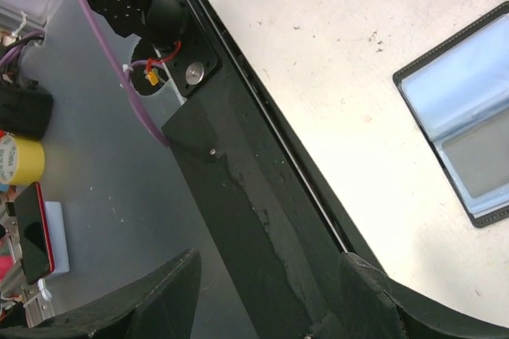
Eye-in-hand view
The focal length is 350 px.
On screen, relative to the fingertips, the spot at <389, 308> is lower.
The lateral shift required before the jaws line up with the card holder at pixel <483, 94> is 17.7 cm right.
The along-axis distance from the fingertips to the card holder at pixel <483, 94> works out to 18.2 cm.
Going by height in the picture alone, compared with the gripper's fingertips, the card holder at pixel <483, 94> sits higher.
